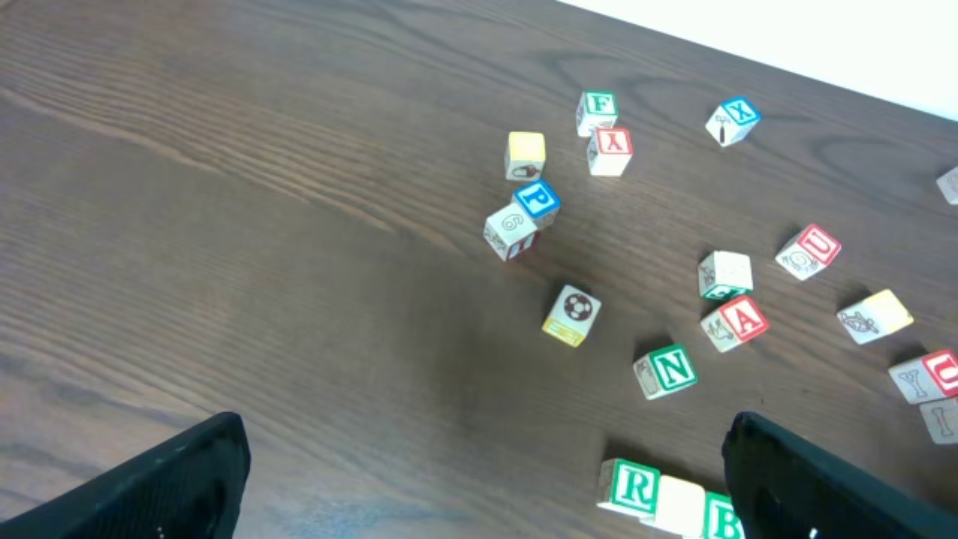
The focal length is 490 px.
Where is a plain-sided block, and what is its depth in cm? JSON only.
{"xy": [723, 268], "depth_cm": 38.3}
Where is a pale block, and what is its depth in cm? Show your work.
Pixel: (527, 142)
Opposite edges: (506, 156), (545, 156)
Apparent span = 545 − 506 = 39 px
True span ≈ 3.3 cm
Depth = focal length × true span / apparent span = 490 × 3.3 / 39 = 41.5 cm
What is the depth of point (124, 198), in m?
0.40
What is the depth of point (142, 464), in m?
0.07
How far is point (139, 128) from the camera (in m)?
0.43
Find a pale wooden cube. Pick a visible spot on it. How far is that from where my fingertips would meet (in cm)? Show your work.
Where the fingertips would meet: pixel (477, 442), depth ≈ 9.5 cm
Pale wooden cube: pixel (876, 316), depth ≈ 37.8 cm
Forward = object depth − fingertip depth = 37.8 − 9.5 = 28.3 cm
Right of the fingertips ≈ 31.0 cm
Down from the fingertips ≈ 0.3 cm
Straight-line distance = √(forward² + right² + down²) = √(28.3² + 31.0² + 0.3²) = 42.0 cm
